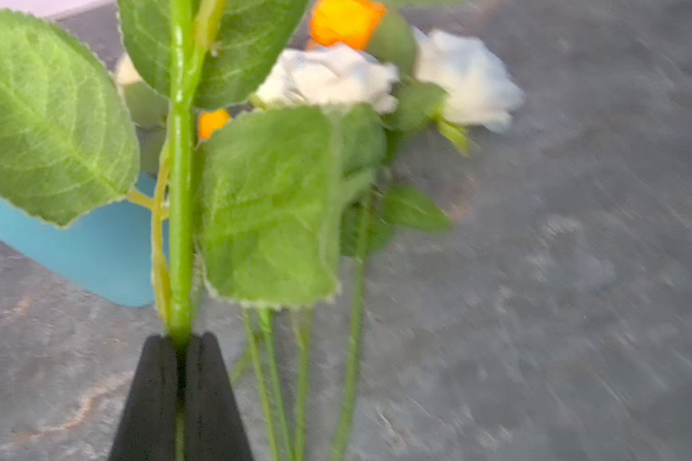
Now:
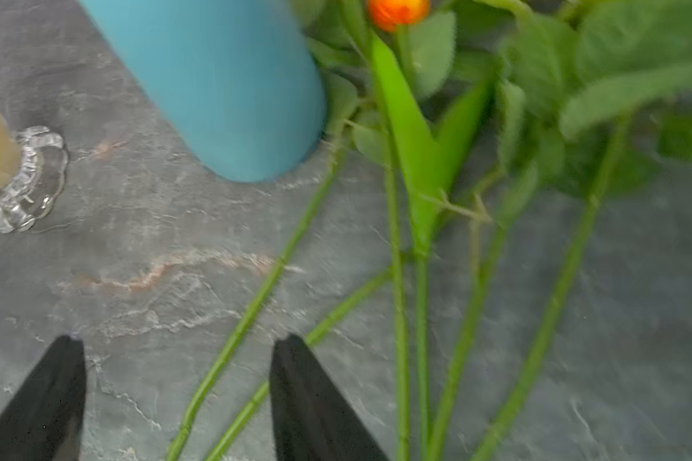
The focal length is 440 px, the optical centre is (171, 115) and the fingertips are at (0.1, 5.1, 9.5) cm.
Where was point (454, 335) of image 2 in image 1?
[298, 386]
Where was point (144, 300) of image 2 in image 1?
[79, 436]
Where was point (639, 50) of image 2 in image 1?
[353, 158]
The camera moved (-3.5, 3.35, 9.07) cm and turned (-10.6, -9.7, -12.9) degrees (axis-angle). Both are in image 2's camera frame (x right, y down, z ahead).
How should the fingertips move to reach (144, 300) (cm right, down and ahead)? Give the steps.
Same point in image 1: (79, 436)
Lens distortion: small, but non-square pixels can throw off triangulation
Estimated depth ≈ 29.6 cm
Right of the camera ≈ -1.8 cm
Down from the camera ≈ 11.6 cm
From the fingertips = (right, down, depth) − fingertips = (-1.8, 11.6, 29.6) − (0.1, 5.1, 9.5) = (-1.9, 6.5, 20.1) cm
Between the fingers? no
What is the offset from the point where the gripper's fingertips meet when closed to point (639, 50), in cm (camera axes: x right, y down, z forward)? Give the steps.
Same point in image 1: (353, 158)
Lens distortion: small
Without the rotation = (353, 158) rotated by (10.6, 9.7, 12.9) degrees = (438, 129)
Disparity in x = 438 − 639 = -201 px
Pixels from centre = 438 − 171 = 267 px
Depth = (focal length × move right − pixels from centre × move ahead) ÷ disparity = (440 × (-3.5) − 267 × 9.07) ÷ (-201) = (-1540 − 2421.69) ÷ (-201) = -3961.69 ÷ (-201) = 19.7 cm
Right of the camera ≈ 21.0 cm
Down from the camera ≈ -2.7 cm
From the fingertips = (right, down, depth) − fingertips = (21.0, -2.7, 19.7) − (0.1, 5.1, 9.5) = (20.9, -7.8, 10.2) cm
Between the fingers? no
